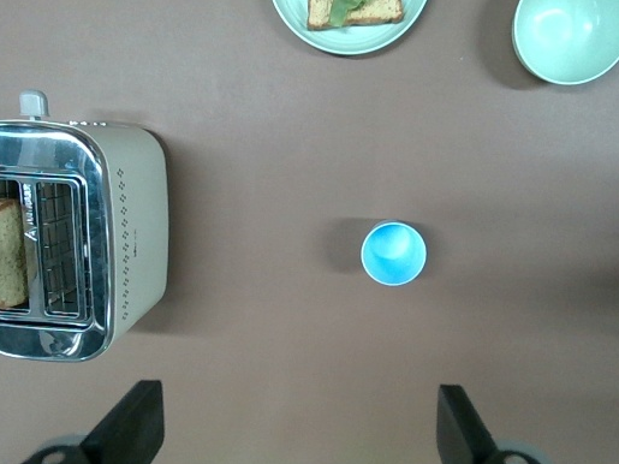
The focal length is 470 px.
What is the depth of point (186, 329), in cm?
67.5
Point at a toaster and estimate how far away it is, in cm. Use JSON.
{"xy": [88, 180], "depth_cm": 45.5}
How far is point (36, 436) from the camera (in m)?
0.718
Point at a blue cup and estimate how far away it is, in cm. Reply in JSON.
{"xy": [394, 247], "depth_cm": 62.9}
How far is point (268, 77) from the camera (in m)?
0.599
